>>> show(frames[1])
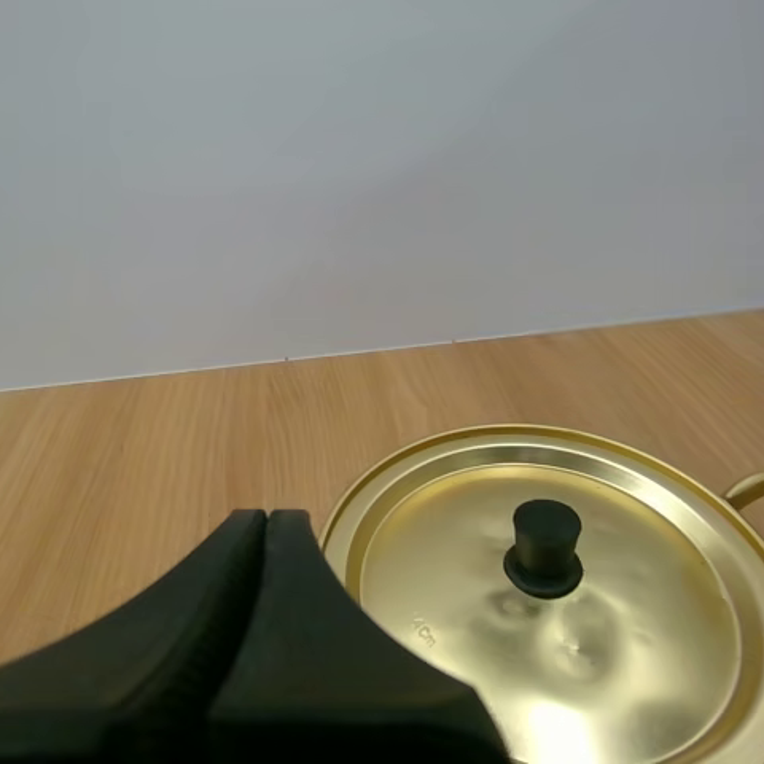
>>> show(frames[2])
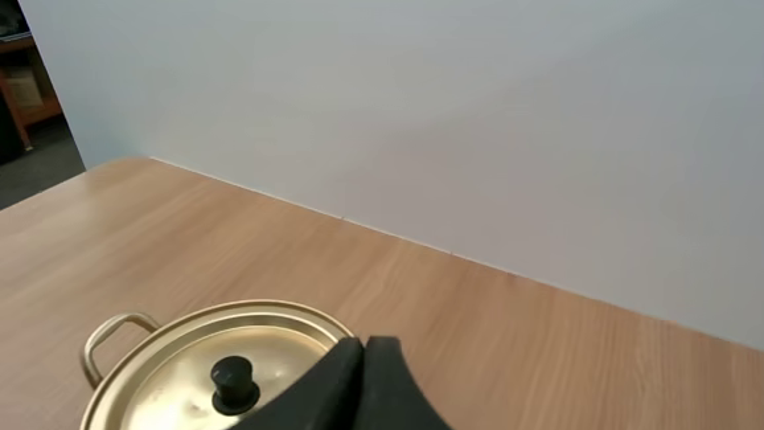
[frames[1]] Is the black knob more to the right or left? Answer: right
